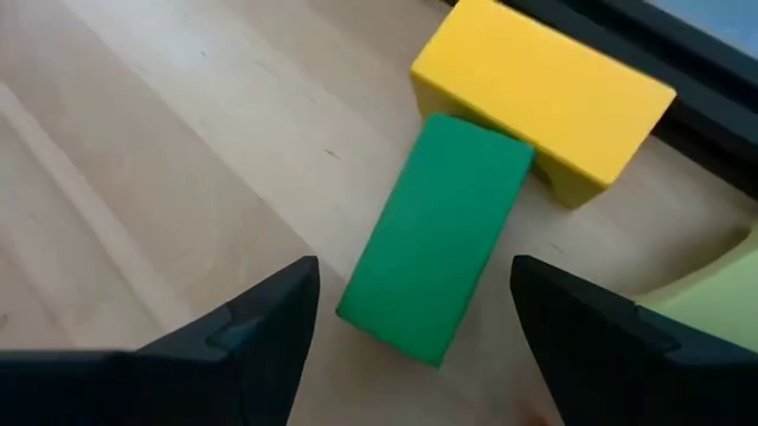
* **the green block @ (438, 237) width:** 2.9 cm.
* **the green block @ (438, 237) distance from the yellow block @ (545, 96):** 4.5 cm.
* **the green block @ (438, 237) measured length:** 6.0 cm.
